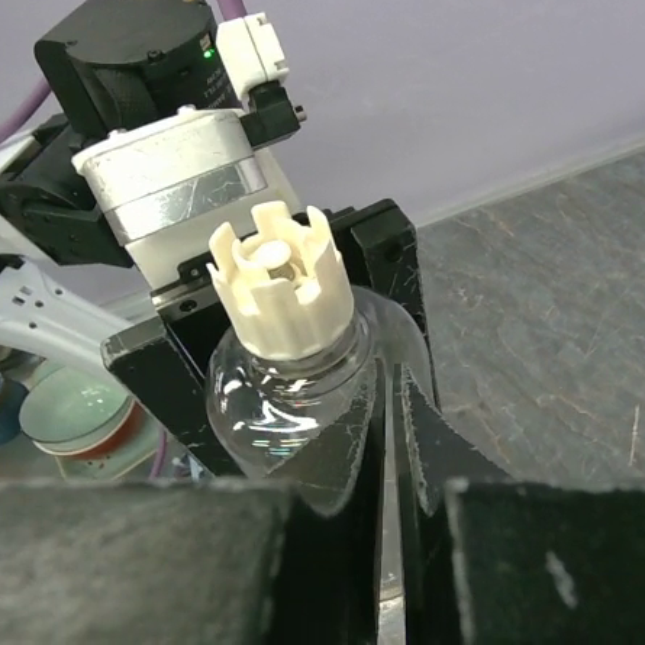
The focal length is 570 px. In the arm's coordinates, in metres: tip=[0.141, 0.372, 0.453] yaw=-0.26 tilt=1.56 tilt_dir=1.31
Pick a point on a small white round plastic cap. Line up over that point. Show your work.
Small white round plastic cap: at (281, 286)
Going straight down, the gripper lands: below the picture
Gap right in the picture ≈ -0.019 m
Gap up in the picture ≈ 0.004 m
Picture right, in the arm's axes = (cos(yaw), sin(yaw)) = (cos(-0.26), sin(-0.26)) = (0.966, -0.257)
Picture up, in the arm's axes = (-sin(yaw), cos(yaw)) = (0.257, 0.966)
Move = gap right * picture right + gap up * picture up = -0.019 * (0.966, -0.257) + 0.004 * (0.257, 0.966) = (-0.017, 0.009) m
New position = tip + move = (0.141, 0.372) + (-0.017, 0.009) = (0.124, 0.381) m
Length of the move = sqrt((-0.017)^2 + 0.009^2) = 0.019 m
Lined up before moving (within 0.02 m)? 0.019 < 0.02, so yes
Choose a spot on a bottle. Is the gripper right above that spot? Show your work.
Bottle: at (308, 334)
Going straight down, the gripper lands: below the picture
Gap right in the picture ≈ -0.017 m
Gap up in the picture ≈ 0.001 m
Picture right, in the arm's axes = (cos(yaw), sin(yaw)) = (cos(-0.26), sin(-0.26)) = (0.966, -0.257)
Picture up, in the arm's axes = (-sin(yaw), cos(yaw)) = (0.257, 0.966)
Move = gap right * picture right + gap up * picture up = -0.017 * (0.966, -0.257) + 0.001 * (0.257, 0.966) = (-0.016, 0.005) m
New position = tip + move = (0.141, 0.372) + (-0.016, 0.005) = (0.125, 0.377) m
Length of the move = sqrt((-0.016)^2 + 0.005^2) = 0.017 m
Lined up (within 0.02 m)? 0.017 < 0.02, so yes
